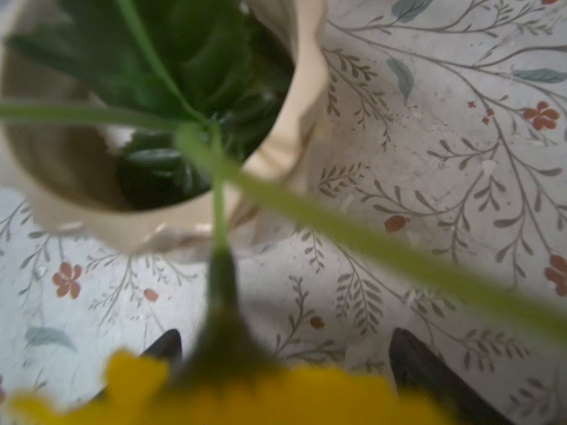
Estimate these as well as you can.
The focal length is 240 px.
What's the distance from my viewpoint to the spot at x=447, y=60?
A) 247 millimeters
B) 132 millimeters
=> B) 132 millimeters
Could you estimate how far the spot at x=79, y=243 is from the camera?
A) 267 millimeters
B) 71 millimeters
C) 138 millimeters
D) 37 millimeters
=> C) 138 millimeters
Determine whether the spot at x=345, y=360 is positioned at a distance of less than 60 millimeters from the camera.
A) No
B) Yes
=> A) No
